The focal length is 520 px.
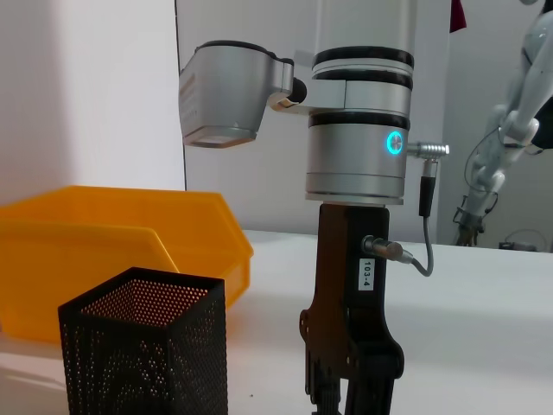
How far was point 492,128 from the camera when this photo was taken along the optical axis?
195.8 centimetres

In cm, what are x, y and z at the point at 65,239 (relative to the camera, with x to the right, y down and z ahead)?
(-17.0, 2.4, 44.0)

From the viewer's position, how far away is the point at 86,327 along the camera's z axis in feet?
0.958

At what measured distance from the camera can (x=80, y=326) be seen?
0.293 meters

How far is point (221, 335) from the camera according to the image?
0.338m

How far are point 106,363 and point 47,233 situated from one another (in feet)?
0.621

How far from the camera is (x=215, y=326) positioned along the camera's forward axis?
1.078ft

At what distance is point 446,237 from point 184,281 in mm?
2055

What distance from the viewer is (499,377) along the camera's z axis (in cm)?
42.2

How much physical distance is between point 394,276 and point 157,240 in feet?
1.087

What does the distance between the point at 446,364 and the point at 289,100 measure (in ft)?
0.967

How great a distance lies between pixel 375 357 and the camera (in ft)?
0.858

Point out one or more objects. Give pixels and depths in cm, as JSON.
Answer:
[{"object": "pen holder", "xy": [143, 354], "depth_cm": 28.3}]

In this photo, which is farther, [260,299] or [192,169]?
[192,169]

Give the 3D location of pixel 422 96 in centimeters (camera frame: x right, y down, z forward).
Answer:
(21.7, -16.3, 76.0)

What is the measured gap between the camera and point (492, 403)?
1.276 feet

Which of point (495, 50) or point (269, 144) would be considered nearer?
point (269, 144)

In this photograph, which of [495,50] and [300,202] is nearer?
[300,202]
